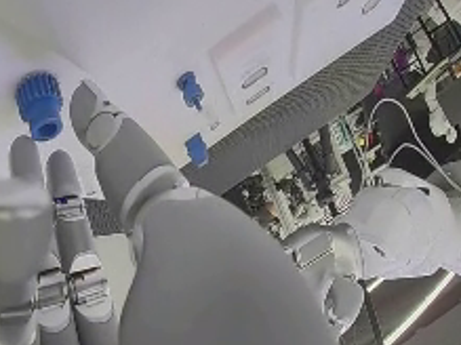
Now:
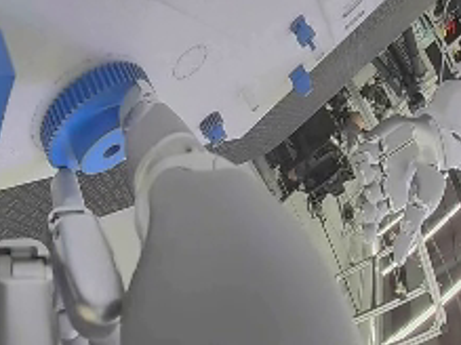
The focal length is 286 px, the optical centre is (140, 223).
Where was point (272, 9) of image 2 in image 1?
[146, 52]
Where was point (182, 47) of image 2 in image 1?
[16, 67]
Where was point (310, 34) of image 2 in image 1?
[198, 94]
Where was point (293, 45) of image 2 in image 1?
[179, 103]
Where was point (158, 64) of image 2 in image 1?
out of view
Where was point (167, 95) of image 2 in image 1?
[10, 126]
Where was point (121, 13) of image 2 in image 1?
out of view
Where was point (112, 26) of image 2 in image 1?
out of view
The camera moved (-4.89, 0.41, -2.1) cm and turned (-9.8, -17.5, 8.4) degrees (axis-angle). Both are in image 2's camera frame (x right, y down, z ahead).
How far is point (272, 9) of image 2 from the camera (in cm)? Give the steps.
Match in image 1: (146, 52)
Lens distortion: too large to triangulate
Estimated depth ~ 14.0 cm
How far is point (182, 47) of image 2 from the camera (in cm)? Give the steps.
Match in image 1: (16, 67)
Lens distortion: too large to triangulate
Estimated depth ~ 13.3 cm
